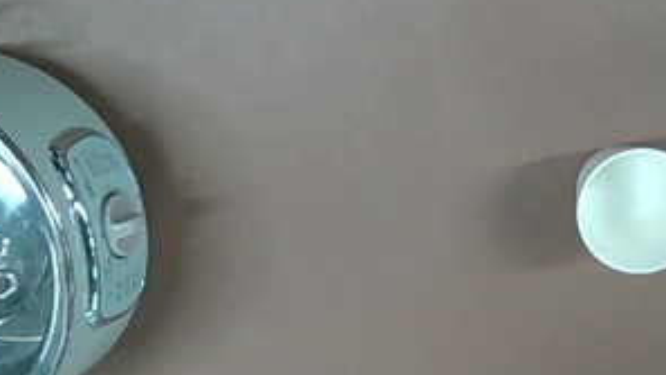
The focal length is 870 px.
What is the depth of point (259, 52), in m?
0.60
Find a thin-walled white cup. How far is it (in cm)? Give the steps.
Pixel: (640, 198)
Edges: (641, 149), (641, 272)
Apparent size = 272 - 149 = 123 px
Actual size ≈ 7.8 cm
Depth = focal length × actual size / apparent size = 870 × 7.8 / 123 = 55.2 cm
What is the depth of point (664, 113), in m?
0.60
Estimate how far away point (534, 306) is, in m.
0.62
